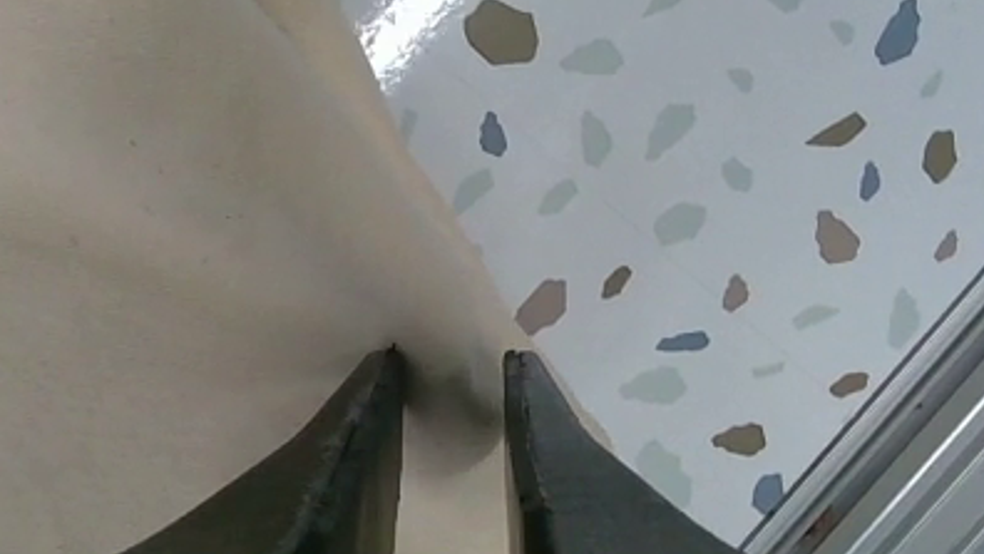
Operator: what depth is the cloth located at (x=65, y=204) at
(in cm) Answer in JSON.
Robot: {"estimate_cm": 13.6}
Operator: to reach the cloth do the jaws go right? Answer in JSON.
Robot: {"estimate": false}
